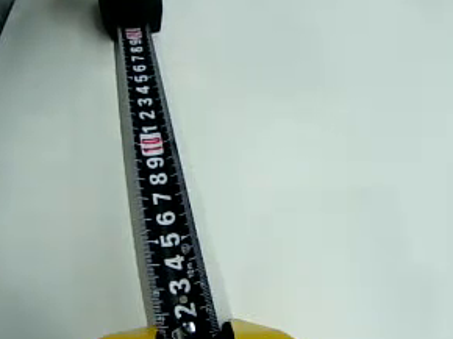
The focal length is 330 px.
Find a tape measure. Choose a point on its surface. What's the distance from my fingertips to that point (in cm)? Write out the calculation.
Where the fingertips would meet: pixel (194, 324), depth ≈ 12.5 cm
Tape measure: pixel (169, 255), depth ≈ 13.3 cm
Forward = object depth − fingertip depth = 13.3 − 12.5 = 0.8 cm
Right of the fingertips ≈ -1.0 cm
Down from the fingertips ≈ -2.8 cm
Distance = √(forward² + right² + down²) = √(0.8² + (-1.0)² + (-2.8)²) = 3.1 cm
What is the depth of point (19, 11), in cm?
27.4
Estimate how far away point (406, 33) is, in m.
0.230
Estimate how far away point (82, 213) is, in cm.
16.0
